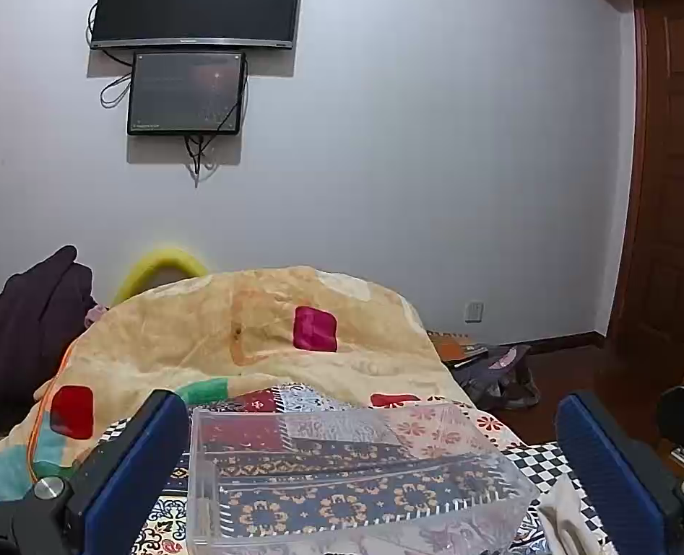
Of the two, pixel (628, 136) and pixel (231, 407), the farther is pixel (628, 136).
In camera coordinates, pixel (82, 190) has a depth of 1.38 m.
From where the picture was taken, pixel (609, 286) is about 2.11 m away.
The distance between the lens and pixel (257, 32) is 1.33 m.
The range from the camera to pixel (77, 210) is 1.39 m.
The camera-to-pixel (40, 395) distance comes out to 0.63 m.
